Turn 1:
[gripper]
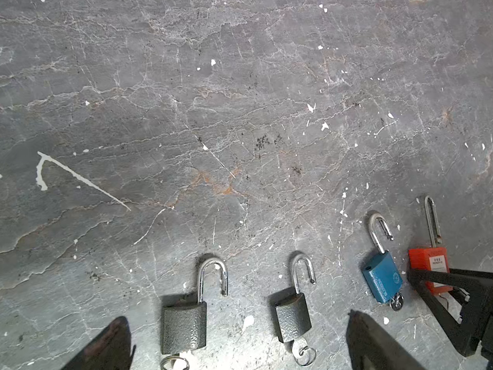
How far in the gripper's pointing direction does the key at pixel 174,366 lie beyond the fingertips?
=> 5.1 cm.
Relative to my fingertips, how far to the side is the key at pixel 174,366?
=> 4.7 cm to the left.
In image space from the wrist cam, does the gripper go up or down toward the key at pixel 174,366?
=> Down.
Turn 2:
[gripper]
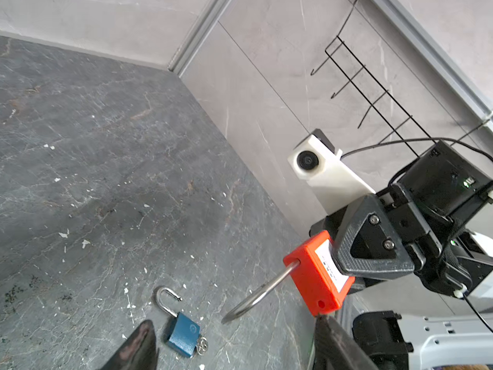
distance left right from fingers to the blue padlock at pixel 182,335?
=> 6.5 cm to the left.
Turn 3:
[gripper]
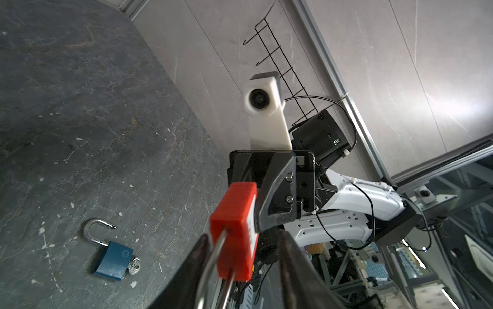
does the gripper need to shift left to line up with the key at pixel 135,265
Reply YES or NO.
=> YES.
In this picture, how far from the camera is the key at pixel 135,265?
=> 26.2 cm.
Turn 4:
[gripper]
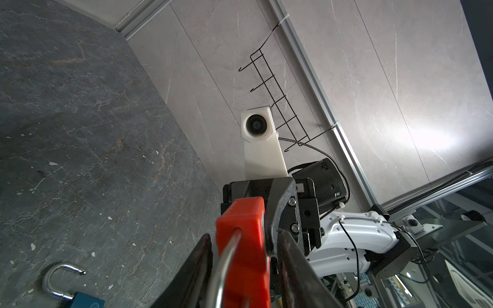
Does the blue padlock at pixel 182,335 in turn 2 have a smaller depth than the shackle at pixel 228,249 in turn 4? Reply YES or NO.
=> NO.
